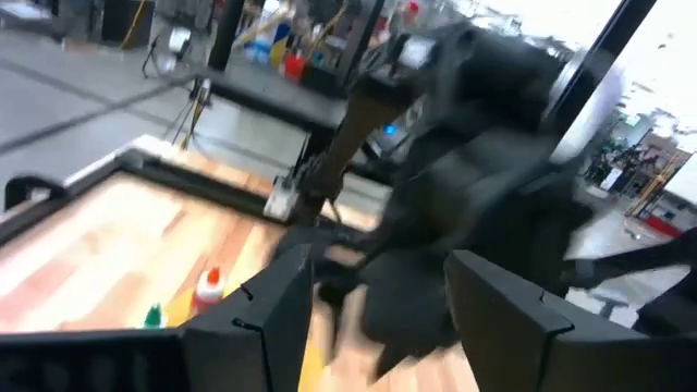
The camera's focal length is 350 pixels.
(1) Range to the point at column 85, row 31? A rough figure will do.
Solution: That's 3.6 m.
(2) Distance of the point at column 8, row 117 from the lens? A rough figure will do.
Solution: Looks like 2.1 m.
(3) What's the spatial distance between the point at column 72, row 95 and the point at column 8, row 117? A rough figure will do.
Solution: approx 0.6 m
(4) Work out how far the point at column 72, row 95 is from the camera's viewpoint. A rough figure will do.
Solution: 2.7 m.
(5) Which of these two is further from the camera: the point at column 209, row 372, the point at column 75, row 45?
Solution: the point at column 75, row 45
